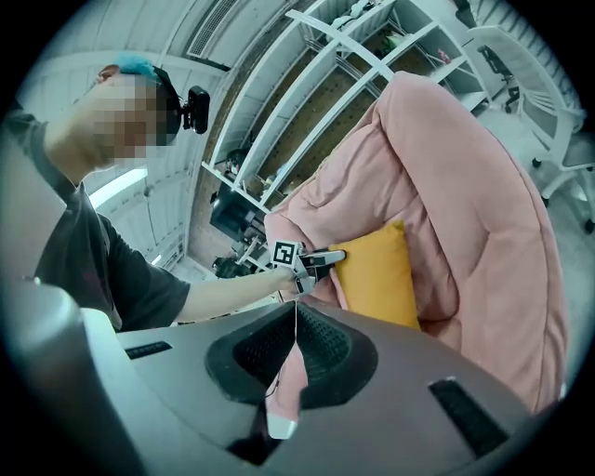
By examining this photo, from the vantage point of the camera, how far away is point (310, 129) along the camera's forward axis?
5.397ft

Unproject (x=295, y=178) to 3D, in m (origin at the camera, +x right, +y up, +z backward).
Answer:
(-0.051, 0.911, -2.141)

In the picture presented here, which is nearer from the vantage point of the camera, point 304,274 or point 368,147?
point 368,147

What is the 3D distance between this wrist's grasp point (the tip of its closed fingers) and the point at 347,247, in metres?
0.274

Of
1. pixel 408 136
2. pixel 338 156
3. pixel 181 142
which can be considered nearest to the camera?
pixel 408 136

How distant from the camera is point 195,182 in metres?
2.613

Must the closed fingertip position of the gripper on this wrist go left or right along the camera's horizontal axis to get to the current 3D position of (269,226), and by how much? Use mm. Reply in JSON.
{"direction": "left", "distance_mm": 108}

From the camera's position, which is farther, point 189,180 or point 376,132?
point 189,180

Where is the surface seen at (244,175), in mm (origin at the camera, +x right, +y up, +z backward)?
(-721, 813, -1750)

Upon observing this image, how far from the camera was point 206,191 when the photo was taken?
2.762 metres

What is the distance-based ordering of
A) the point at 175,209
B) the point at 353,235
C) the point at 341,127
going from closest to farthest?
the point at 353,235 < the point at 341,127 < the point at 175,209

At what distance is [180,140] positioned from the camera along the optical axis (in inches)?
70.47

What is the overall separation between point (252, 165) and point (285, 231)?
5.420 ft

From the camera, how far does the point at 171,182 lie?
7.018 ft

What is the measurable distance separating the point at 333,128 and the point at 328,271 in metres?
1.959

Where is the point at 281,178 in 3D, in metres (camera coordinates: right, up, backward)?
(-0.200, 0.667, -1.562)

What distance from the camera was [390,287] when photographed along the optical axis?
258mm

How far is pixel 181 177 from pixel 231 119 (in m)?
2.066

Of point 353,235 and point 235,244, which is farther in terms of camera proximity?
point 235,244

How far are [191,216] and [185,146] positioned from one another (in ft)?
6.655

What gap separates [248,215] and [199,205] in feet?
5.894

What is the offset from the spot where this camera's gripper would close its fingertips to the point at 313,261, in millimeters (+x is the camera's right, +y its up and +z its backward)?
(47, -16, -255)

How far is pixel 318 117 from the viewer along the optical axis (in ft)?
5.006

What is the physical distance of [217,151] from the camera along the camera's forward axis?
4.871 ft

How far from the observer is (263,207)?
1.911 m

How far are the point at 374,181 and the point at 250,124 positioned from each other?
7.186 feet

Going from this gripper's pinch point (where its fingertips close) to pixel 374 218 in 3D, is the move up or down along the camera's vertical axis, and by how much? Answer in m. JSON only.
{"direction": "up", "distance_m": 0.095}
